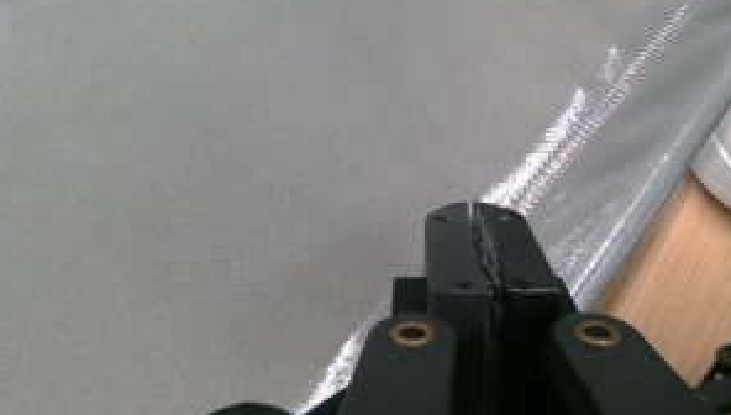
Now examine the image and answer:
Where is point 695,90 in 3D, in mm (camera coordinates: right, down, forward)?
(85, -30, 132)

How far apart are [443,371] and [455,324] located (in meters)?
0.015

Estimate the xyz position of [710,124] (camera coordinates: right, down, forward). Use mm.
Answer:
(85, -21, 126)

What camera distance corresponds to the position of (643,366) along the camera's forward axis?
0.204ft

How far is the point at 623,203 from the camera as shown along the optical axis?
4.66 inches

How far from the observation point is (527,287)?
0.079 m

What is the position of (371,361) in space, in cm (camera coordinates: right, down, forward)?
(0.1, 2.0, 6.9)

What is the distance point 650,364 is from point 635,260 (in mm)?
294

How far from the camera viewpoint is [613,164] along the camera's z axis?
0.128 metres

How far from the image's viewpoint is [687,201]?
1.130 ft

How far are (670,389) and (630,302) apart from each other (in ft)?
0.928

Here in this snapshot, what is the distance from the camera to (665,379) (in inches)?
2.34

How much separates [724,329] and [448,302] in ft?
1.012

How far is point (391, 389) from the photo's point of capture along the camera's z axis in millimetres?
64

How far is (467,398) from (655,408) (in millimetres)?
30

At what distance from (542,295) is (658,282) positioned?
11.27 inches

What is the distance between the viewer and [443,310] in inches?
3.14

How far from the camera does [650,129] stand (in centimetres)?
12.9
